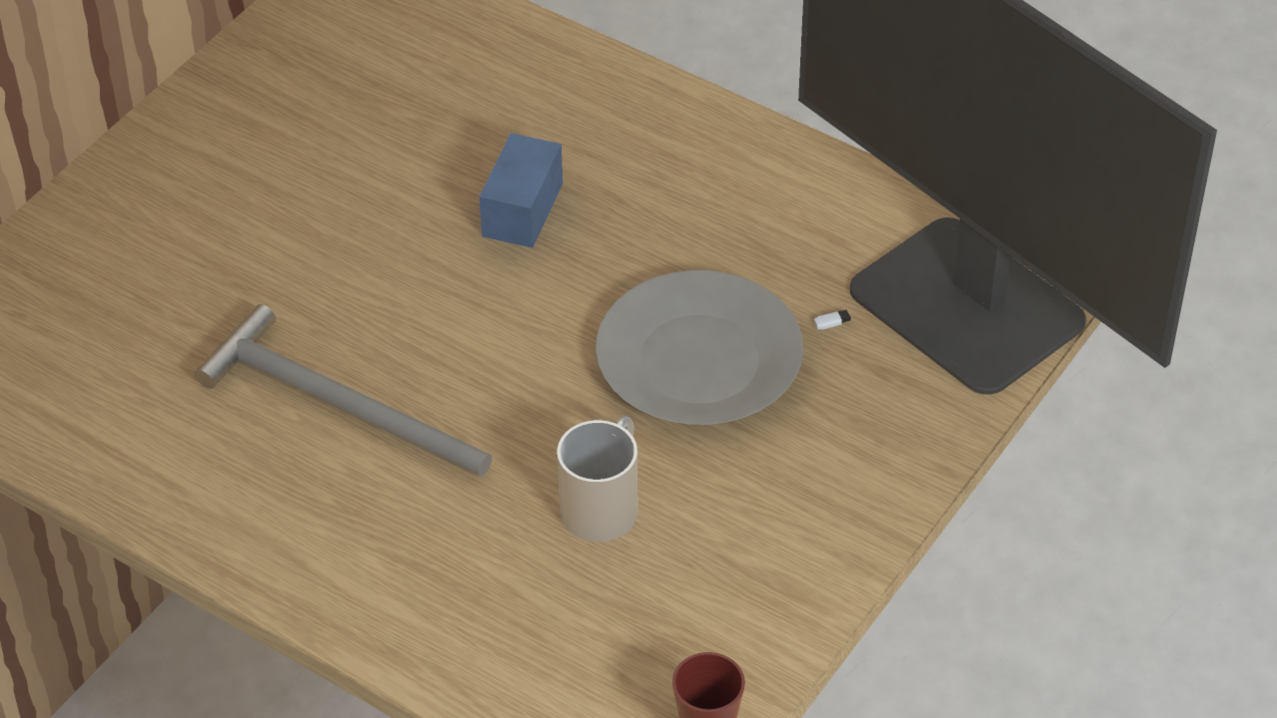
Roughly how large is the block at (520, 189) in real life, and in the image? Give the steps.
Actual size ≈ 12.4 cm
Edge pixels: (498, 239), (544, 140)
Size in pixels = sqrt((544 - 498)^2 + (239 - 140)^2) = 109 px
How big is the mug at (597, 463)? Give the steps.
Actual size ≈ 12.1 cm
Edge pixels: (597, 421), (597, 540)
Size in pixels = 540 - 421 = 119 px
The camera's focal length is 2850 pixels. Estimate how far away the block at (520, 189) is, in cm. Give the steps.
Depth = focal length * actual size / size in pixels = 2850 * 12.4 / 109 = 324.2 cm
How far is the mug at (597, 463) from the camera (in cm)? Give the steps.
Depth = focal length * actual size / size in pixels = 2850 * 12.1 / 119 = 289.8 cm
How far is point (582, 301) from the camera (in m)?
3.105
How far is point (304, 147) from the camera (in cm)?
326.8
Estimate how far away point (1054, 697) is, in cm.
375.5
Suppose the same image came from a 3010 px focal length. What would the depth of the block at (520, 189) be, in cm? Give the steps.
Depth = focal length * actual size / size in pixels = 3010 * 12.4 / 109 = 342.4 cm
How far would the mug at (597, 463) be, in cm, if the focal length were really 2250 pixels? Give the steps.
Depth = focal length * actual size / size in pixels = 2250 * 12.1 / 119 = 228.8 cm
